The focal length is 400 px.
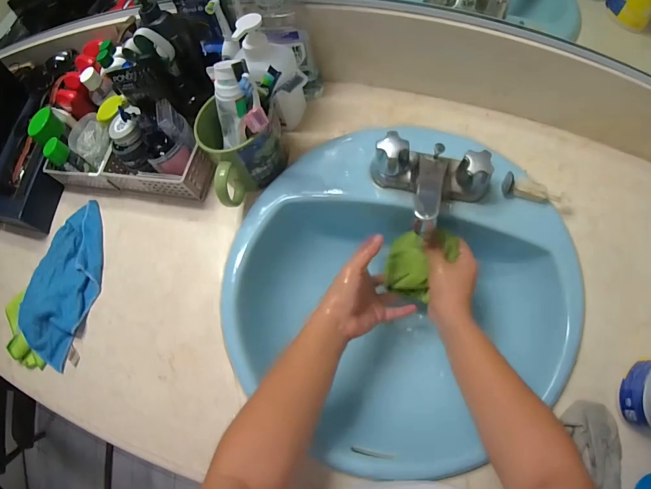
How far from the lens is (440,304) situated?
0.421 m

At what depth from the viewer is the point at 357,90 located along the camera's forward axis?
581 mm

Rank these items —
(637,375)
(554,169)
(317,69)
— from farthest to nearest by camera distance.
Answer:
(317,69)
(554,169)
(637,375)

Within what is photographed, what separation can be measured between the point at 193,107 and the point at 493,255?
0.476 m

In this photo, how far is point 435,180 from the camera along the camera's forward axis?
0.422 meters

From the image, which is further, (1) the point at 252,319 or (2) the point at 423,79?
(2) the point at 423,79

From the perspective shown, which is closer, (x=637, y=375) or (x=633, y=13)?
(x=637, y=375)

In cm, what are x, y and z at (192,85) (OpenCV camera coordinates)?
(-19.9, -22.6, 51.6)

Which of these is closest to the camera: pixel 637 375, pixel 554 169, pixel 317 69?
pixel 637 375

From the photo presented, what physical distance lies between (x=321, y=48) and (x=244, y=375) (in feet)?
1.533

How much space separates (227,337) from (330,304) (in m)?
0.146

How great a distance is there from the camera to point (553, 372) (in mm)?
405

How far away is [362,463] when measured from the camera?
0.406 m

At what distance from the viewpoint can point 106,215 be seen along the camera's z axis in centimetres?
58.7

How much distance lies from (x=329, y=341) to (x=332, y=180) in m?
0.216

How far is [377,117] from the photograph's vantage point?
1.842ft

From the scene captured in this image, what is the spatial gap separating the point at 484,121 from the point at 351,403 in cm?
44.5

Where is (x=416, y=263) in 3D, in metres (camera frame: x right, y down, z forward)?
(0.110, 0.022, 0.469)

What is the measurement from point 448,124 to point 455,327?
0.304 meters

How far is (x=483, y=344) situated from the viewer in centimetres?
38.2

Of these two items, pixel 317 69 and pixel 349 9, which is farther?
pixel 317 69

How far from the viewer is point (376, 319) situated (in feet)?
1.556

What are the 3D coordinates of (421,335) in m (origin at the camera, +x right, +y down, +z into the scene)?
(0.139, 0.133, 0.553)
